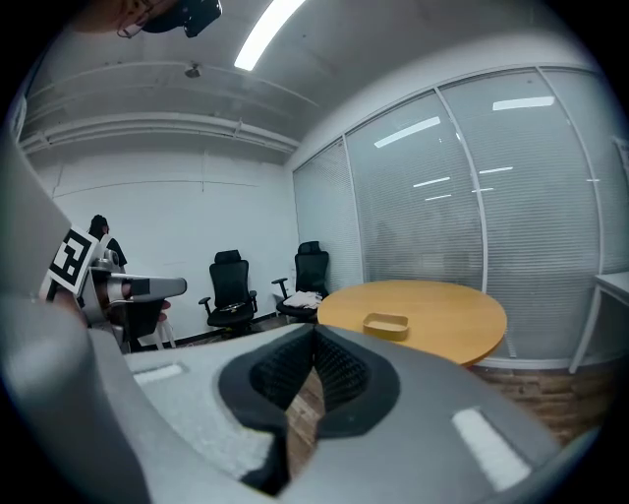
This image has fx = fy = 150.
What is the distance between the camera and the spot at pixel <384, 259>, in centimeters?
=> 135.2 centimeters.
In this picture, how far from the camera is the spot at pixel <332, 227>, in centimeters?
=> 183.3 centimeters.
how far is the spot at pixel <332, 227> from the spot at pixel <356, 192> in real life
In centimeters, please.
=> 52.0 centimeters.
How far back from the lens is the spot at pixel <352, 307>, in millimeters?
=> 779 millimeters.
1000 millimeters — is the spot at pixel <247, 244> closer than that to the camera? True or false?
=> False.
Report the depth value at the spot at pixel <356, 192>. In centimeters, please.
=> 151.8 centimeters.
